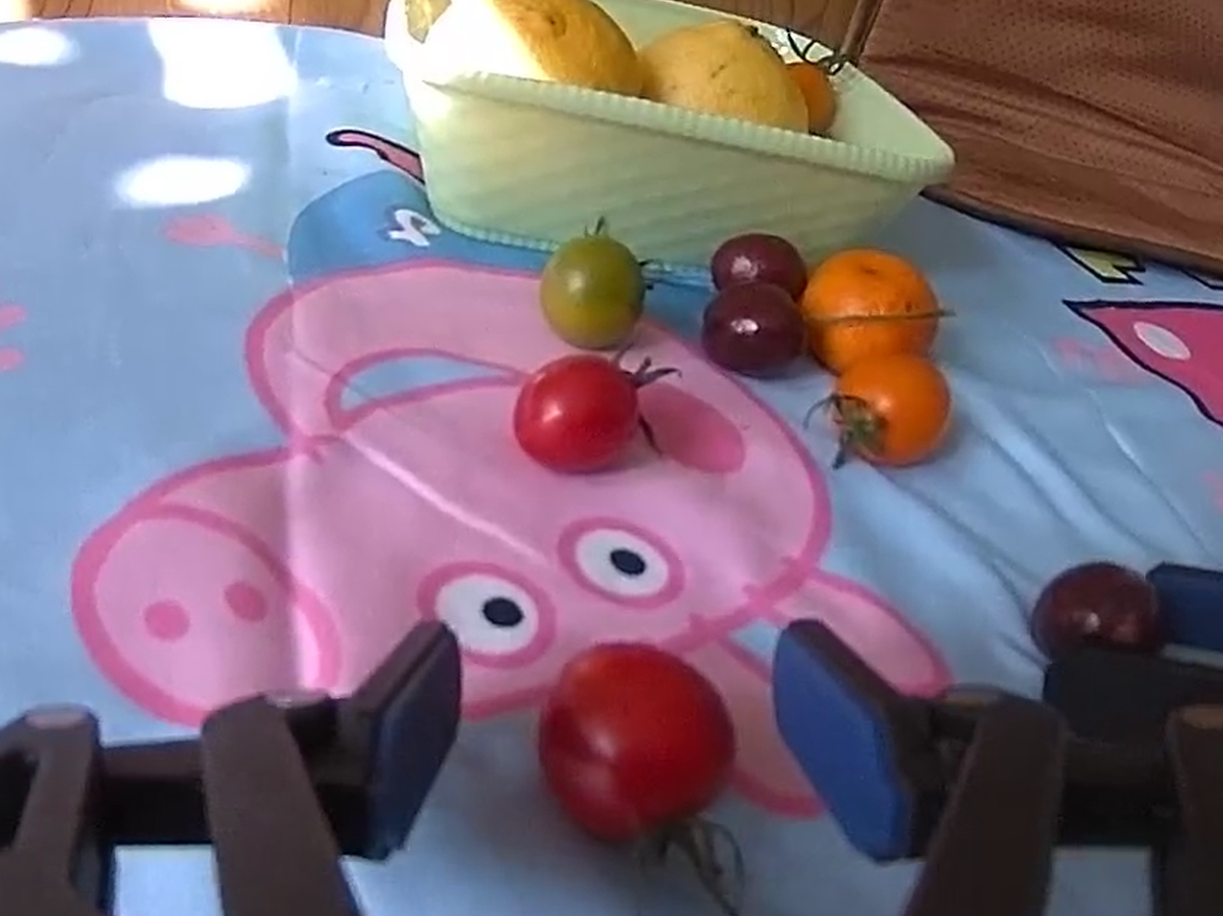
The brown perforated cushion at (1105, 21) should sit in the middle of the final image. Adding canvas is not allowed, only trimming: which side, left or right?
Left
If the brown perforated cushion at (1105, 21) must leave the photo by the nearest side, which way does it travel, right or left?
Right
